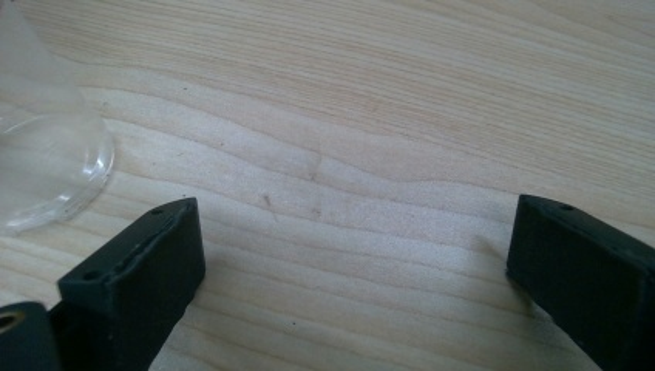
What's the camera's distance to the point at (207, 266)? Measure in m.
0.099
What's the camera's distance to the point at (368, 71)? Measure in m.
0.135
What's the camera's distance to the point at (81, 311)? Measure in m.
0.054
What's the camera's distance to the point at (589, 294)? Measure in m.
0.064
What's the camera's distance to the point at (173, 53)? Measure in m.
0.139
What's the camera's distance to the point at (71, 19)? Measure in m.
0.149
